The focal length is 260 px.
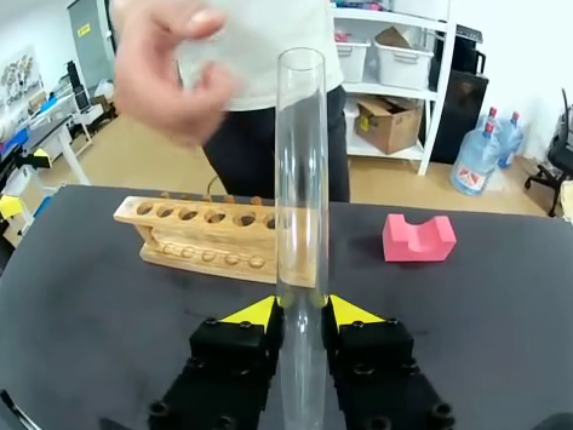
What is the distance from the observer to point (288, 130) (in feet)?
0.341

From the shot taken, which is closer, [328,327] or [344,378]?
[344,378]

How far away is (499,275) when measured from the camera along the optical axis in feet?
0.775

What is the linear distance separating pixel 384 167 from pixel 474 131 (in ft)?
2.113

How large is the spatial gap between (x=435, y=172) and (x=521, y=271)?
1.465 meters

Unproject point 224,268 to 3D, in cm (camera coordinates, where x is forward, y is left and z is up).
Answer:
(27.6, 6.9, -5.9)

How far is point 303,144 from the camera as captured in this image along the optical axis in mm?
103

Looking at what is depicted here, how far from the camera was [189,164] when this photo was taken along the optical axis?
5.916 ft

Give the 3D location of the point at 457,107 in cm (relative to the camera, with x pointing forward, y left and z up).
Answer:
(123.0, -104.9, 67.3)

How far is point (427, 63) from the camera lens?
984mm

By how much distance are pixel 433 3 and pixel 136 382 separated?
60.55 inches

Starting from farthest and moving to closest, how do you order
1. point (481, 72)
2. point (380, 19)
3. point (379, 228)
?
point (481, 72), point (380, 19), point (379, 228)

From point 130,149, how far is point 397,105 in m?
2.321

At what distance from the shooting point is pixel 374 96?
54.57 inches

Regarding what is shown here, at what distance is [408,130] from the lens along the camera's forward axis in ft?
4.405

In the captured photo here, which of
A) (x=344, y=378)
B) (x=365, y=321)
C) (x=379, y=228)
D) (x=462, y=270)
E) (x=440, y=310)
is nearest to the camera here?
(x=344, y=378)

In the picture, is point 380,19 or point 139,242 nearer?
point 139,242

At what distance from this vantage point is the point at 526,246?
25.6cm

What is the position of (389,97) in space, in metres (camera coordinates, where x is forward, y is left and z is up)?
(1.364, -0.620, 0.724)

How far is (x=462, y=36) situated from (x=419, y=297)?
1.739 meters

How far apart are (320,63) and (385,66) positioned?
1.261m

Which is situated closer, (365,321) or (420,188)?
(365,321)

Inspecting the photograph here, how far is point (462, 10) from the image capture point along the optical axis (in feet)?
3.117
